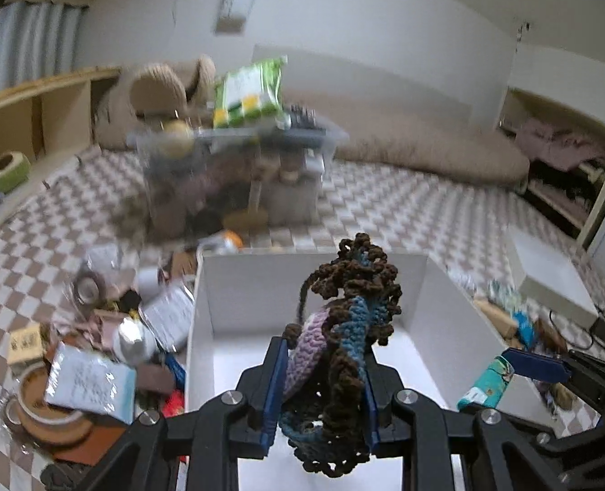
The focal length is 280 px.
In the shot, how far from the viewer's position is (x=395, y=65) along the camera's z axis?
1.070 meters

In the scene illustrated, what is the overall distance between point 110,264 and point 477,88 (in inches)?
69.08

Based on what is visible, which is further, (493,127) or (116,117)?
(493,127)

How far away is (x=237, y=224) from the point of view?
19.99 inches

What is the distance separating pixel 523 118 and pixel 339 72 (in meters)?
1.217

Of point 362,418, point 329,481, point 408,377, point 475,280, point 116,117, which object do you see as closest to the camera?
point 362,418

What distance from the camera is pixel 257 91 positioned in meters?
0.375

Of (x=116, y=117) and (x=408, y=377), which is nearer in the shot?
(x=408, y=377)

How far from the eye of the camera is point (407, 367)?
301 millimetres

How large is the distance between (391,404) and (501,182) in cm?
139.2

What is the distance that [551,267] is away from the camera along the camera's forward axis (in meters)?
0.604

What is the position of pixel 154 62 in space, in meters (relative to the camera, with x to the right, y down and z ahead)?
(-0.623, -0.782, 0.855)

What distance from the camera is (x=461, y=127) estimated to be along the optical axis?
114.3cm

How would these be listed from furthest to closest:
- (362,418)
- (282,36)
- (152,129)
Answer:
1. (282,36)
2. (152,129)
3. (362,418)

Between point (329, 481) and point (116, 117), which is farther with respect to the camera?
point (116, 117)

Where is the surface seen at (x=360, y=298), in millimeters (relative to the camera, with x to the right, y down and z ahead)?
(21, 19, 97)

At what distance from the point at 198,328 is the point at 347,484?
0.193 m

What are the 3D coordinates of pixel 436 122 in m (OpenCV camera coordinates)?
(0.619, -0.602, 1.115)

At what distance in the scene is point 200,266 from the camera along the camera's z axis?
0.238 metres

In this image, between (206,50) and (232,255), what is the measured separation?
1135 mm

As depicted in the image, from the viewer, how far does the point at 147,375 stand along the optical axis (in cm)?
21.2

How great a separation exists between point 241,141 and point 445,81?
1302mm

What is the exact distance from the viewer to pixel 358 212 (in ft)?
2.111
